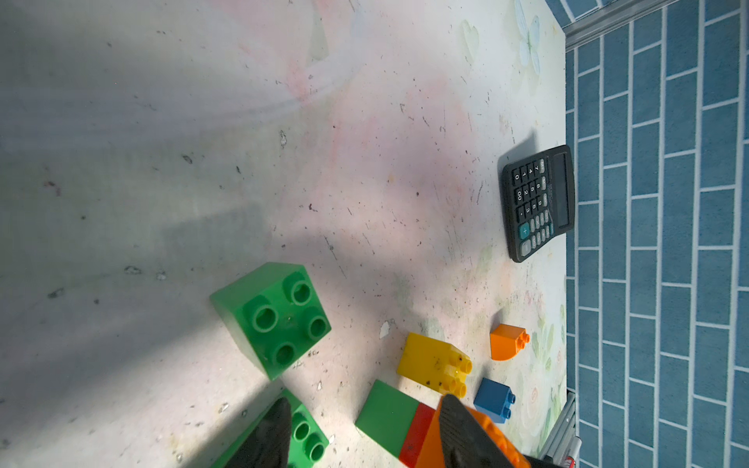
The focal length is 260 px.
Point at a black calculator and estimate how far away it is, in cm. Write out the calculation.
Position in the image: (536, 181)
Endpoints: (534, 155), (544, 243)
Apparent span = sqrt((544 - 534)**2 + (243 - 155)**2) = 89 px
Real span ~ 11.4 cm
Distance from the camera = focal length * real span / apparent span = 260 * 11.4 / 89 = 33.3 cm
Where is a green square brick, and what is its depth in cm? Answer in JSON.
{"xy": [269, 307], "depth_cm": 9.6}
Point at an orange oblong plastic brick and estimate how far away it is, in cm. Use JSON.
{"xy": [508, 338], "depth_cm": 29.6}
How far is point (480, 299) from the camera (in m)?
0.295
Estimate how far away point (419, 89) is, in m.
0.218
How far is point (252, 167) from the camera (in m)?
0.131
